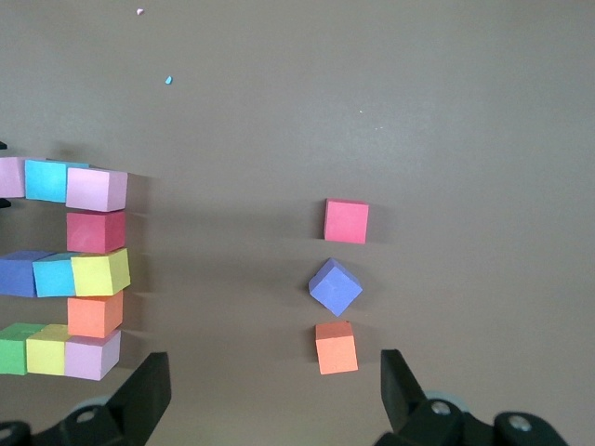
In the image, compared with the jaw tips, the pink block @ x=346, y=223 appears higher.
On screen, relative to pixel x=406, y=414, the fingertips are higher.
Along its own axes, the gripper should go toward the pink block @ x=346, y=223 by 0.083 m to the right and 0.018 m up.
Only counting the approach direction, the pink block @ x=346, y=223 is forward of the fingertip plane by 0.370 m.
